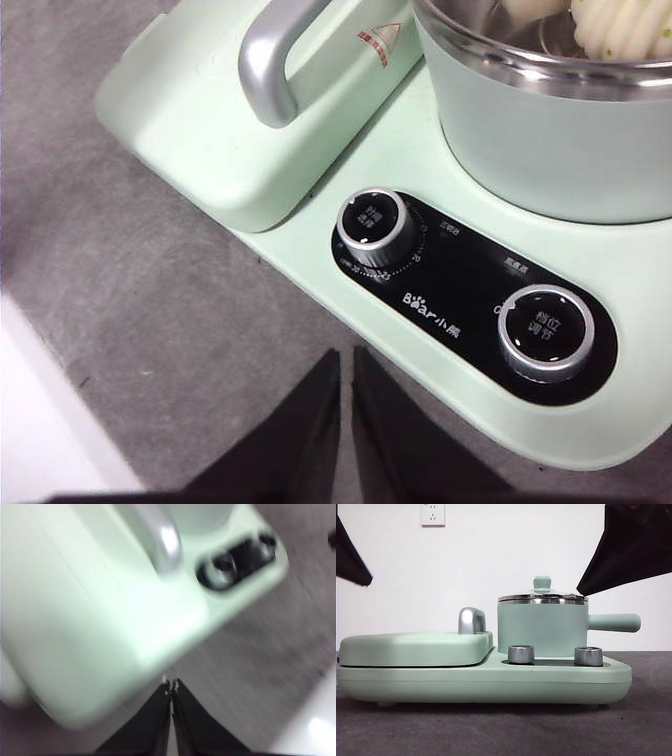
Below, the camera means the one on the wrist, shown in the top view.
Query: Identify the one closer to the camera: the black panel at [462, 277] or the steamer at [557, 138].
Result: steamer
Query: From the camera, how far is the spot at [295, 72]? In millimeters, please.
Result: 238
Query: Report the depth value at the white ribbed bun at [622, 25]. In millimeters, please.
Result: 170
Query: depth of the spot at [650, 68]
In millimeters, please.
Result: 129
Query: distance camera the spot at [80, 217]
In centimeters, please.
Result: 39.4
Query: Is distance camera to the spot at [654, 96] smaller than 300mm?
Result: yes
